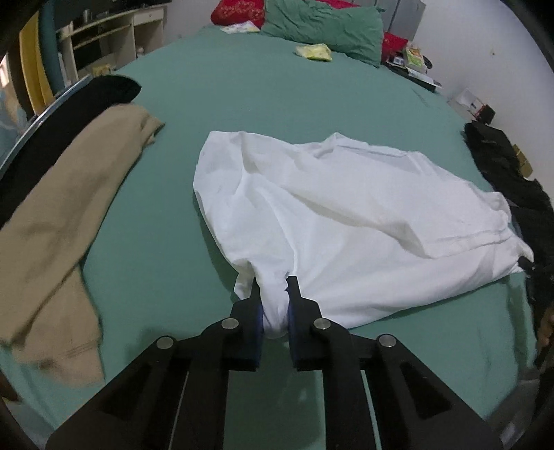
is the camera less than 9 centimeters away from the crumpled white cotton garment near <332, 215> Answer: nope
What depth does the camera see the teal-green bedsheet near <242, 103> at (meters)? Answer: approx. 0.304 meters
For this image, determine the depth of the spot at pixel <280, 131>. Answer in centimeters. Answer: approx. 27.4 centimeters
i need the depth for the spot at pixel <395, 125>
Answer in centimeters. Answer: approx. 36.8 centimeters
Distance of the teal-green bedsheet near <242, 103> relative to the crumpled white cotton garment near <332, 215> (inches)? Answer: approx. 9.7 inches
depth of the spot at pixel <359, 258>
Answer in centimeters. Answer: approx. 16.3 centimeters
